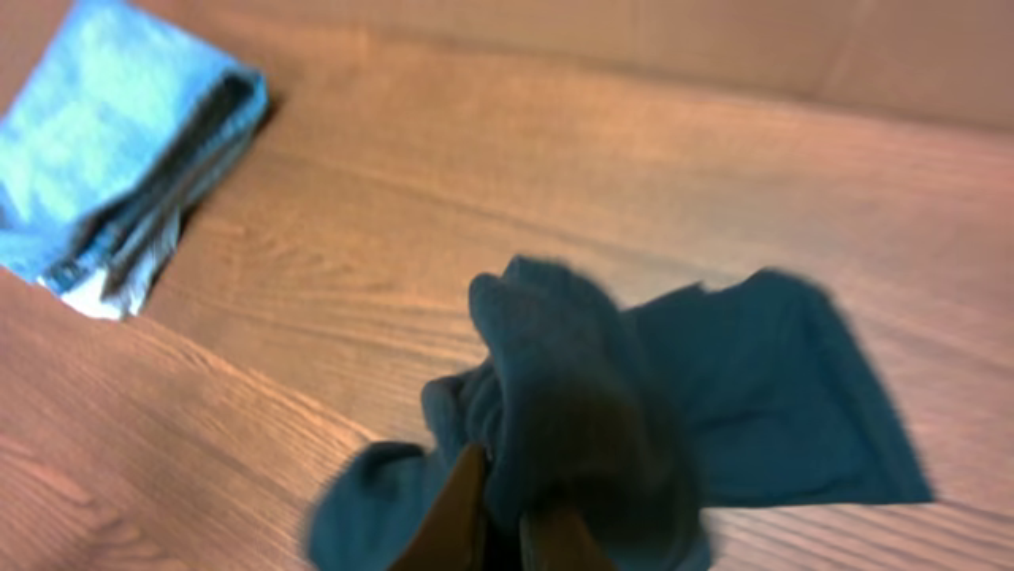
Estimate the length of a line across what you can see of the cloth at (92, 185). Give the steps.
Real size ≈ 28.1 cm
Endpoints: (34, 281), (185, 34)
Apparent size = √((185 − 34)² + (281 − 34)²) = 289 px
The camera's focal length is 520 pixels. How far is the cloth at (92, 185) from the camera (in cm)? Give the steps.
Depth = focal length × real size ÷ apparent size = 520 × 28.1 ÷ 289 = 50.6 cm
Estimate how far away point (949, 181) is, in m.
0.37
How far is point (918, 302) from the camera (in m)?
0.35
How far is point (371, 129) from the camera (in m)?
0.52
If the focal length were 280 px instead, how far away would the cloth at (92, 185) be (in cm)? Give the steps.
Depth = focal length × real size ÷ apparent size = 280 × 28.1 ÷ 289 = 27.2 cm
